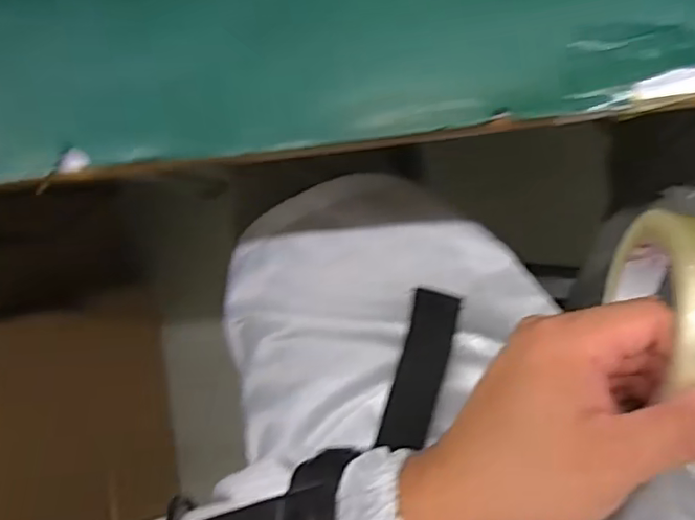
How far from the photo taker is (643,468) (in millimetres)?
231

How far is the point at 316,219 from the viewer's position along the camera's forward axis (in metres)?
0.46

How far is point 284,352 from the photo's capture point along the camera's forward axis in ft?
1.52

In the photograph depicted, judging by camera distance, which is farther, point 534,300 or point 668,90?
point 534,300

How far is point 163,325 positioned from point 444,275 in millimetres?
696

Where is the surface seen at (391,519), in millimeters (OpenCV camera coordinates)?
(18, 102, 261)

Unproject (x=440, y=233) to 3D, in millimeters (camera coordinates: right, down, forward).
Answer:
(70, -20, 471)

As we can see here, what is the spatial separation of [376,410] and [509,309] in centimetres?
11.7

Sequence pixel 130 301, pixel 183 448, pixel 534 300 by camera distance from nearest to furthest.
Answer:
1. pixel 534 300
2. pixel 130 301
3. pixel 183 448

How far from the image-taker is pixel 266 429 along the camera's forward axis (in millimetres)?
484

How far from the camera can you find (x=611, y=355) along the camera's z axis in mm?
246

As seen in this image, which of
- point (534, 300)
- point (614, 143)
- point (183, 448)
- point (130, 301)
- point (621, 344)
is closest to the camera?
point (621, 344)

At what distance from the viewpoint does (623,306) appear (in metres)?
0.25

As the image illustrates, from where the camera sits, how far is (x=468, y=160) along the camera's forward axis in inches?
22.46

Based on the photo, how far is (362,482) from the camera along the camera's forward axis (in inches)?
10.81

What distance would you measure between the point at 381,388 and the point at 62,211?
0.53 metres

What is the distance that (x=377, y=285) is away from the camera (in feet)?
1.51

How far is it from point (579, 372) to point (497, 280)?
0.22 m

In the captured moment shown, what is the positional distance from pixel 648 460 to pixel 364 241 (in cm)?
26.4

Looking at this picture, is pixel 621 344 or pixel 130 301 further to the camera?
pixel 130 301

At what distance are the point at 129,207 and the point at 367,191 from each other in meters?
0.55

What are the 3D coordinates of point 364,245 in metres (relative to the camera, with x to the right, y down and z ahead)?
(0.013, -0.011, 0.461)

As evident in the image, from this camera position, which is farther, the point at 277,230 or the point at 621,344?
the point at 277,230
